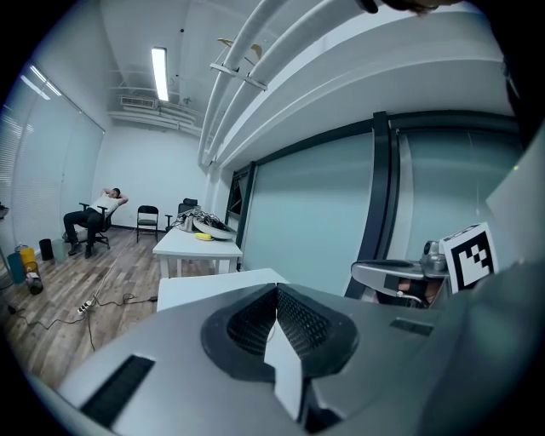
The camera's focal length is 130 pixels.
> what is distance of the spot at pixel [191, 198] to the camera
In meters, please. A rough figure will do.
2.8 m
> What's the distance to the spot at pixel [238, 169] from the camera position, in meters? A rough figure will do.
2.3 m
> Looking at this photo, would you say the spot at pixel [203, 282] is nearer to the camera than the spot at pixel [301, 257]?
Yep
